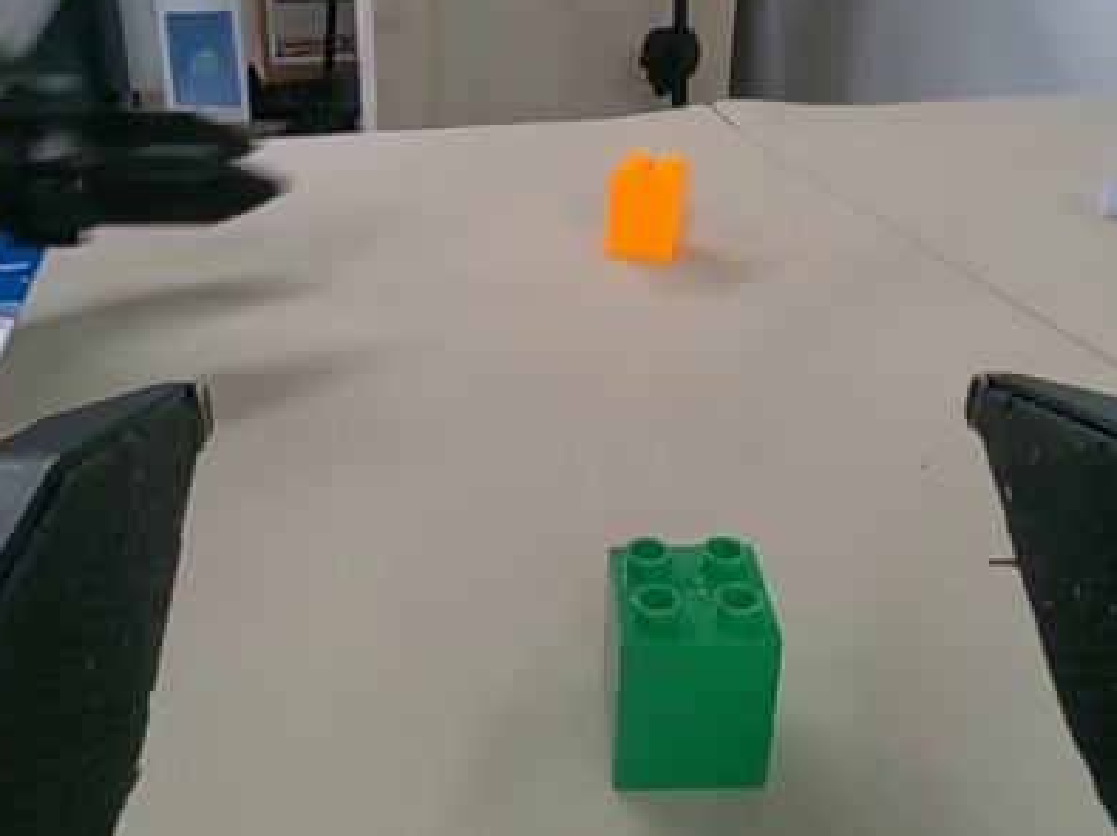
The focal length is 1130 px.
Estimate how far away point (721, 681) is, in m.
0.213
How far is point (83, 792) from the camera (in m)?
0.074
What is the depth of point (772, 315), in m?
0.437
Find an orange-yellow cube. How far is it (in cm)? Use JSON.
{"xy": [650, 188], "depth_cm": 48.4}
